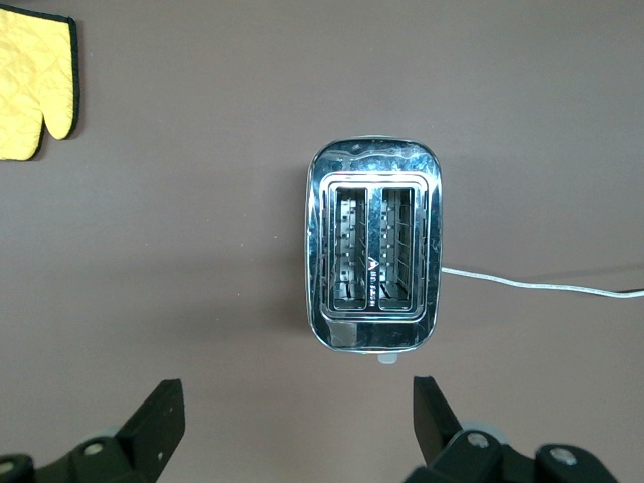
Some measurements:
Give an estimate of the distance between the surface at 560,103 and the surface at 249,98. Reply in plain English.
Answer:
I'd say 480 mm.
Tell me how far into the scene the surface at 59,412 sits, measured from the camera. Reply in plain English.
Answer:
660 mm from the camera.
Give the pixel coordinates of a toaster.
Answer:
374,246
